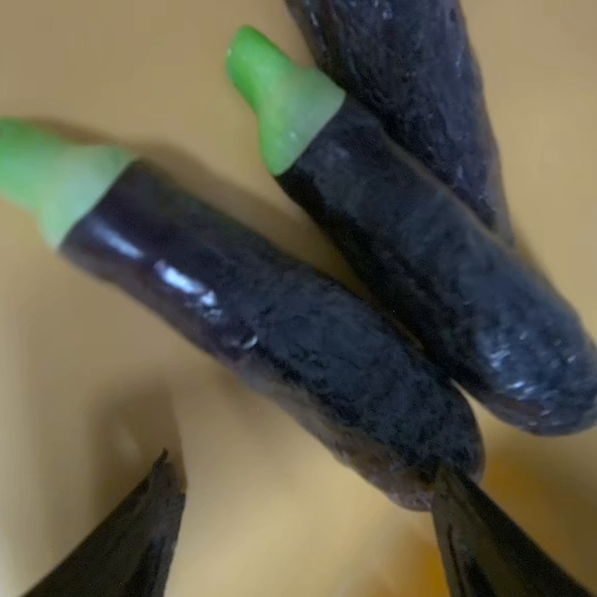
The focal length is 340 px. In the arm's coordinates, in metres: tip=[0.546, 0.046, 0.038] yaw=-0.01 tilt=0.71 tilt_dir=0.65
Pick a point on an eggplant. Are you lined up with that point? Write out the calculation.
Eggplant: at (265, 340)
Spot straight below the gripper: (274, 454)
Offset right in the image ≈ -0.016 m
Offset up in the image ≈ 0.041 m
Image right, in the arm's axes = (cos(yaw), sin(yaw)) = (cos(-0.01), sin(-0.01)) = (1.000, -0.010)
Image up, in the arm's axes = (-sin(yaw), cos(yaw)) = (0.010, 1.000)
Move = offset right × image right + offset up × image up = -0.016 × (1.000, -0.010) + 0.041 × (0.010, 1.000) = (-0.016, 0.041) m
Goal = tip + move = (0.546, 0.046) + (-0.016, 0.041) = (0.530, 0.087) m
Distance to move = √((-0.016)² + 0.041²) = 0.044 m
Lined up (within 0.02 m)? 0.044 ≥ 0.02, so no
